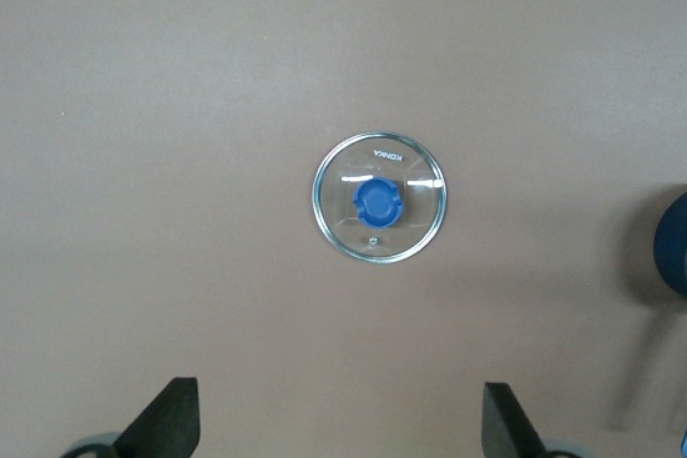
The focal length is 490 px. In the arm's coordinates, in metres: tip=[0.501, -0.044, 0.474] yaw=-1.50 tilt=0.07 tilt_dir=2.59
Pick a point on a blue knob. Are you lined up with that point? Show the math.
Blue knob: at (377, 200)
Going straight down, the gripper lands at: (378, 226)
Error right in the picture ≈ -0.002 m
Error up in the picture ≈ 0.032 m
Picture right, in the arm's axes = (cos(yaw), sin(yaw)) = (cos(-1.50), sin(-1.50)) = (0.071, -0.997)
Picture up, in the arm's axes = (-sin(yaw), cos(yaw)) = (0.997, 0.071)
Move = error right · picture right + error up · picture up = -0.002 · (0.071, -0.997) + 0.032 · (0.997, 0.071) = (0.032, 0.004) m
New position = tip + move = (0.501, -0.044) + (0.032, 0.004) = (0.533, -0.040) m
Length of the move = √(0.032² + 0.004²) = 0.032 m
Lined up (within 0.02 m)? 0.032 ≥ 0.02, so no
